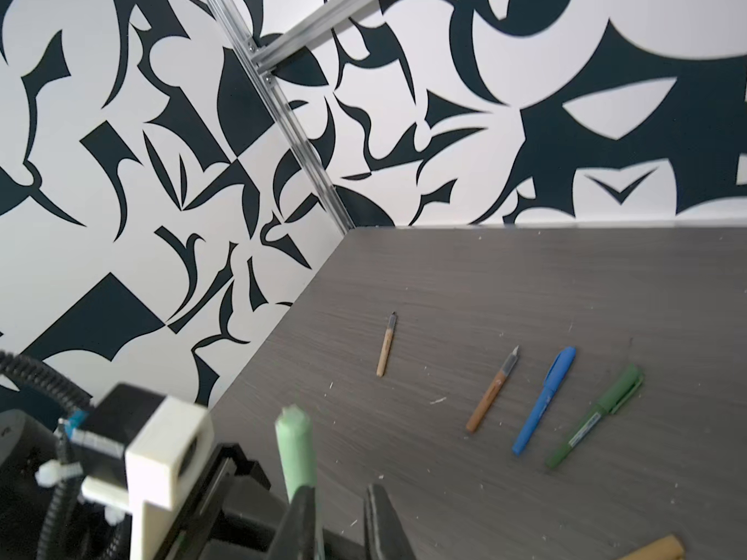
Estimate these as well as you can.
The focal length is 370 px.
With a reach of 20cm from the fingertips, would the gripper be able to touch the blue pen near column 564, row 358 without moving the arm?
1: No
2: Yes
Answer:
1
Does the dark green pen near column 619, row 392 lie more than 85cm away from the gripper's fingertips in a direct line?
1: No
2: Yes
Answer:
1
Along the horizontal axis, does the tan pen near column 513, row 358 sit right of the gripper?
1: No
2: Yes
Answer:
2
